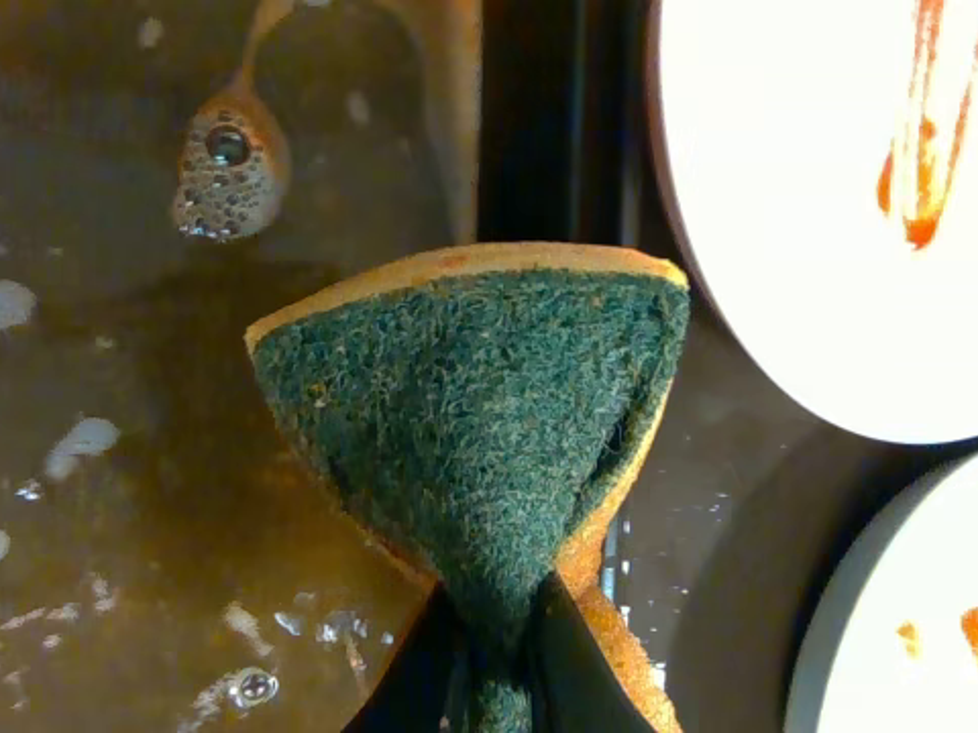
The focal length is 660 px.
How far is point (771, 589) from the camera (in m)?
0.186
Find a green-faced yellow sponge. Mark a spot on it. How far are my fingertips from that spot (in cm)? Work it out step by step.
Where the fingertips would meet: at (498, 602), depth ~ 9.5 cm
Green-faced yellow sponge: at (465, 375), depth ~ 8.2 cm
Ahead = object depth - fingertip depth = 8.2 - 9.5 = -1.3 cm
Right of the fingertips ~ -0.4 cm
Down from the fingertips ~ -3.3 cm
Total distance = sqrt(ahead**2 + right**2 + down**2) = sqrt((-1.3)**2 + (-0.4)**2 + (-3.3)**2) = 3.6 cm
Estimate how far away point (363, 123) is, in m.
0.134
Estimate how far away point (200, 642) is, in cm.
13.3
